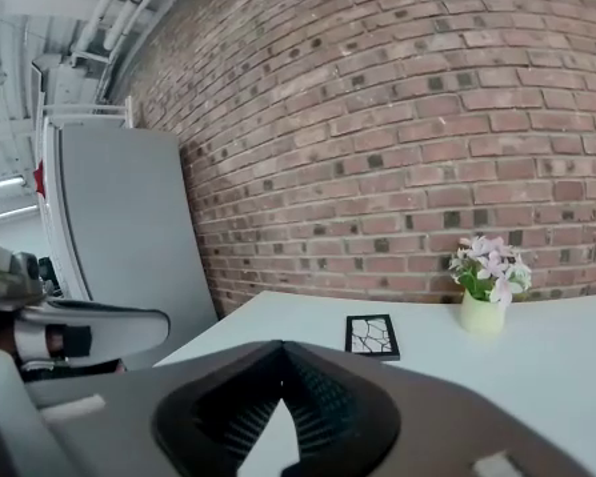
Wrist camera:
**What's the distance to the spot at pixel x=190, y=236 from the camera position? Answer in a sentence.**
The spot at pixel x=190, y=236 sits about 81.6 centimetres away.

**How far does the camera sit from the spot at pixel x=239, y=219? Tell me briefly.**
Approximately 77.4 centimetres.

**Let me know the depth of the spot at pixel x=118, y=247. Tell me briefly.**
54.7 centimetres or so.

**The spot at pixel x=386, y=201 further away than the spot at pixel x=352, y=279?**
No

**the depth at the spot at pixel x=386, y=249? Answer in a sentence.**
I'd estimate 54.3 centimetres.

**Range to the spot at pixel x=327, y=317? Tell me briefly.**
Estimated at 52.6 centimetres.

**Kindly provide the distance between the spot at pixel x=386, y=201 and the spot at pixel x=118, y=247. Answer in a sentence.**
I get 86.5 centimetres.

